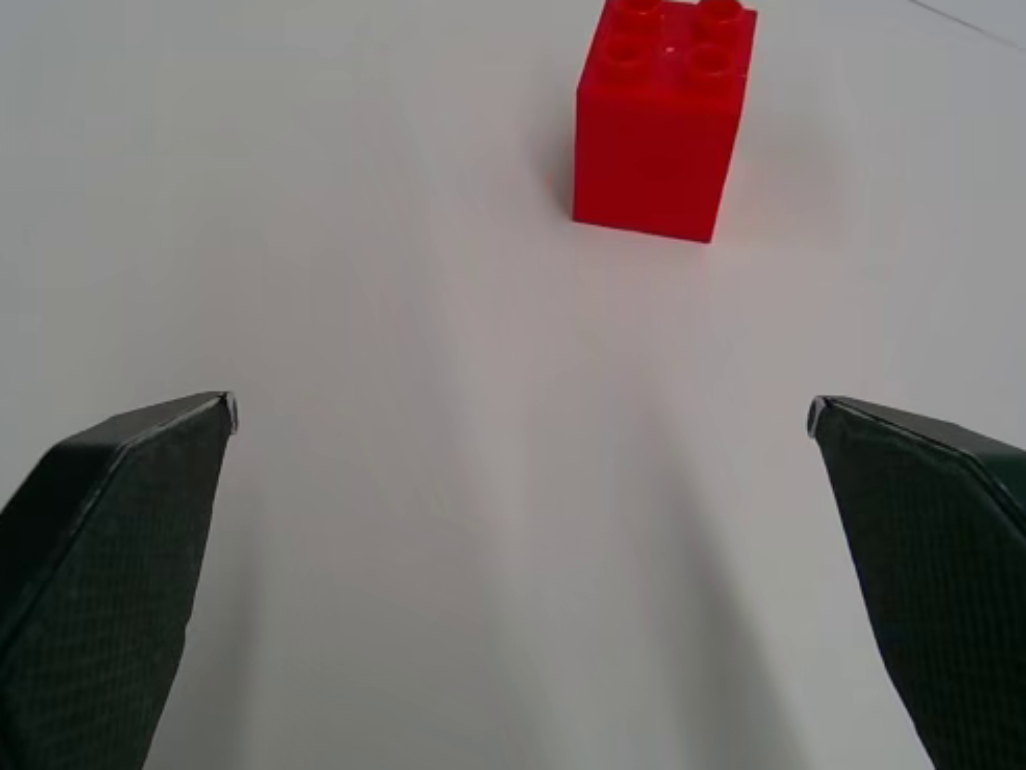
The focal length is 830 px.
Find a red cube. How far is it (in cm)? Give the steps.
Pixel: (662, 111)
Edges: (638, 232), (676, 0)
Span in pixels = sqrt((676 - 638)^2 + (232 - 0)^2) = 235 px
Real span ≈ 4.7 cm
Depth = focal length * real span / span in pixels = 830 * 4.7 / 235 = 16.6 cm
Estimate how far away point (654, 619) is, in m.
0.13
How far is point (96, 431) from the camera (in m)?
0.08
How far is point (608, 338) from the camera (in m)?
0.16
